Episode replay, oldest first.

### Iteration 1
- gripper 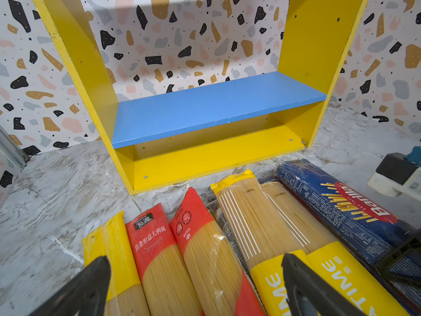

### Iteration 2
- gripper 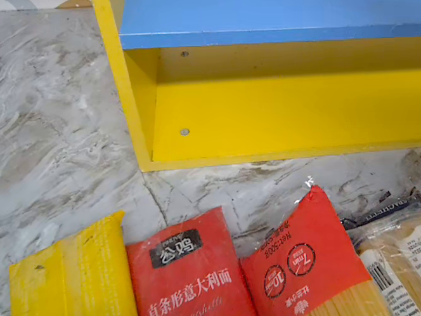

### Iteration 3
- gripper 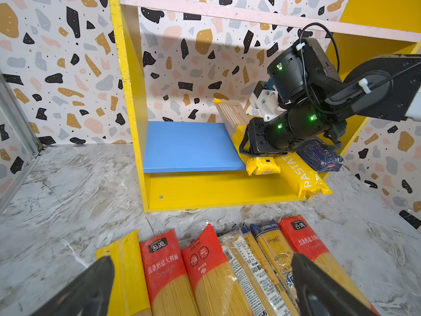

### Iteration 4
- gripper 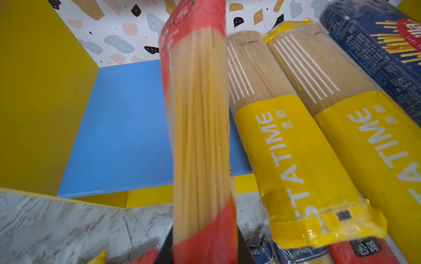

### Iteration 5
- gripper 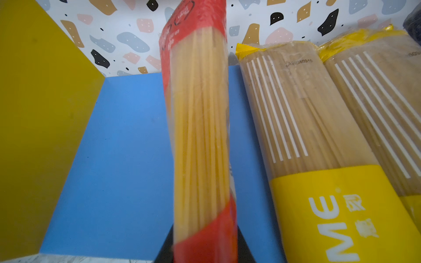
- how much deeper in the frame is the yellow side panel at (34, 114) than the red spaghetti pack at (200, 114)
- 0.063 m.
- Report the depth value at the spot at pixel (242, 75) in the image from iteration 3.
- 0.665 m.
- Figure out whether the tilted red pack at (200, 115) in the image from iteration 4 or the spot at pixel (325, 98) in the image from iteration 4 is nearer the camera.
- The tilted red pack at (200, 115) in the image from iteration 4.
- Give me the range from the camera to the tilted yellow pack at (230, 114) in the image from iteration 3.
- 0.499 m.
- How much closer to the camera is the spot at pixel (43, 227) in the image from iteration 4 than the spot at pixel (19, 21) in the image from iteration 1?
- 0.139 m.
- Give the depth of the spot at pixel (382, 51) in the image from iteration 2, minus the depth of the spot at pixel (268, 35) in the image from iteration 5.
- 0.197 m.
